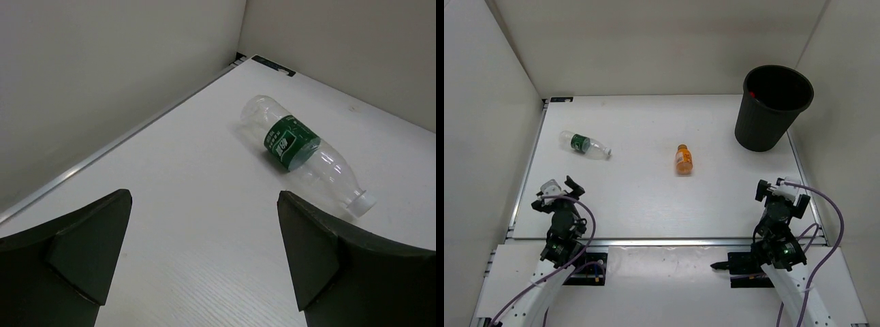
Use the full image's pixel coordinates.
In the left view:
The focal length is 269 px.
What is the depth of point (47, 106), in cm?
33.7
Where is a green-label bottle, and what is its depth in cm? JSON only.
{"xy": [296, 146], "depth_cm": 35.2}
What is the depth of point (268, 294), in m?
0.275
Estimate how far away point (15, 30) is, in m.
0.267
